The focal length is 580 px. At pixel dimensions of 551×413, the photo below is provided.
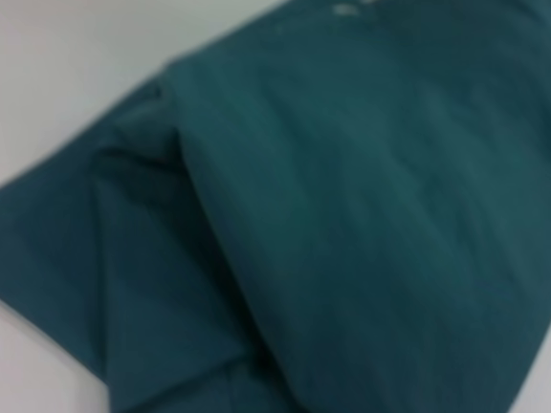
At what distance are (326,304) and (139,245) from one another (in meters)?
0.085

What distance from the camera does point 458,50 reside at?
15.28 inches

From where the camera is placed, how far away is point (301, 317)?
0.767 feet

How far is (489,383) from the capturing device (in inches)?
9.52

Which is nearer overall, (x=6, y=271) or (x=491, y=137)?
(x=6, y=271)

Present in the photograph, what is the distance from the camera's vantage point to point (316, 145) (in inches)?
11.25

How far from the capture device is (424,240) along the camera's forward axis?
273 millimetres

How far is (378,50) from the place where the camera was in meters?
0.370

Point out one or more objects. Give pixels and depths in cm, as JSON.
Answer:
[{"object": "shirt", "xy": [363, 223], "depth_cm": 26.8}]

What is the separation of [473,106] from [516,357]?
0.524ft

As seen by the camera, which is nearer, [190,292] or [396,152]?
[190,292]

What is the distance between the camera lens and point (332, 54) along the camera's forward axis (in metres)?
0.350

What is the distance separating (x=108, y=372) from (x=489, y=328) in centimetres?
16.0

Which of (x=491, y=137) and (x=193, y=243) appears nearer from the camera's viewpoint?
(x=193, y=243)

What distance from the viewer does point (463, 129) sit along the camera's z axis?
0.336m

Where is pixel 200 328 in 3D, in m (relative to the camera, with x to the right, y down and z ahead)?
(-0.030, 0.049, 0.232)

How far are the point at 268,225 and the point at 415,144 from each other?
0.363 ft

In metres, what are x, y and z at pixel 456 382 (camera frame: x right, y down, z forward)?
(0.072, 0.071, 0.237)
